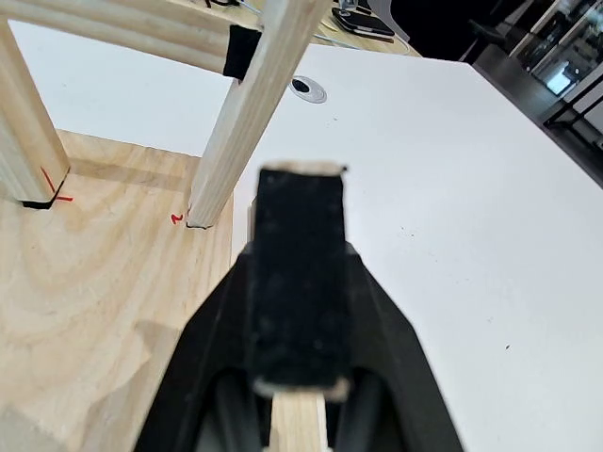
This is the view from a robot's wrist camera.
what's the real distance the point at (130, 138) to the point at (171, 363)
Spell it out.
two hundred fifty-one millimetres
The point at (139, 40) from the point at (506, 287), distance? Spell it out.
three hundred ninety-eight millimetres
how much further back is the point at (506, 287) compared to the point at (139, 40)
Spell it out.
two hundred three millimetres
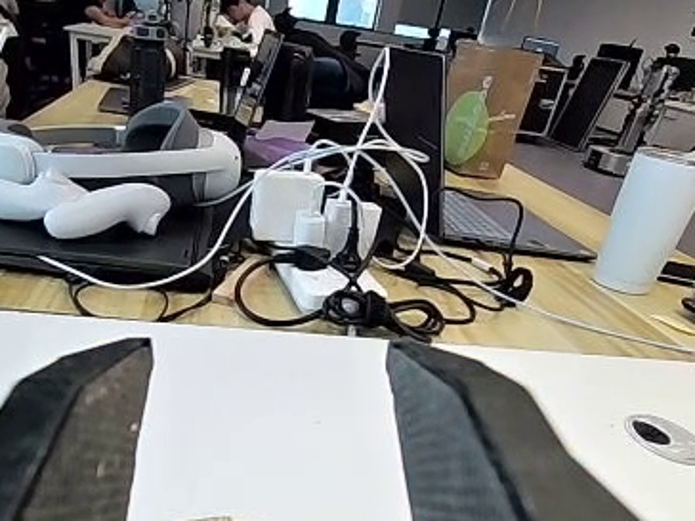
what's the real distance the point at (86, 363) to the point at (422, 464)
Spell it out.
fifty millimetres
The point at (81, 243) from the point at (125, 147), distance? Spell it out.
two hundred thirty-six millimetres
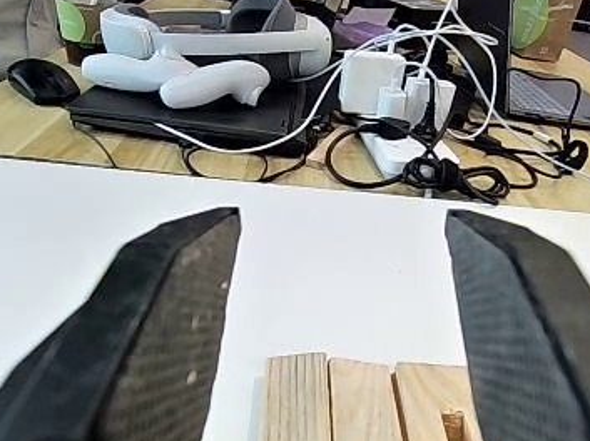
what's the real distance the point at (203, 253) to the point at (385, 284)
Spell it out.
three hundred twenty-one millimetres
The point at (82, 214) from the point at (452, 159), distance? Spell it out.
three hundred seventy-nine millimetres
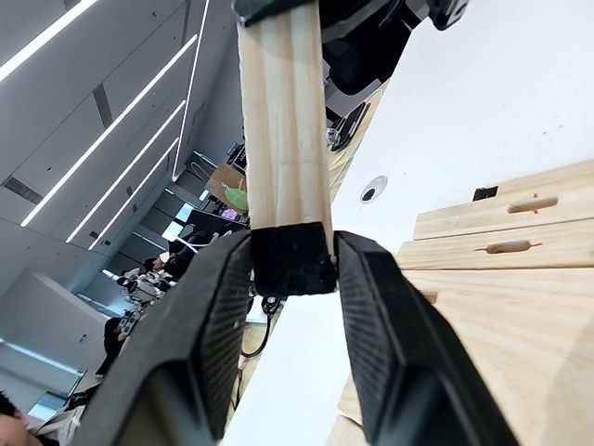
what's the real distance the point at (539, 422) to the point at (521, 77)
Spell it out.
three hundred sixty-one millimetres
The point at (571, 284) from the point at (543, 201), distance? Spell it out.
seventy-seven millimetres
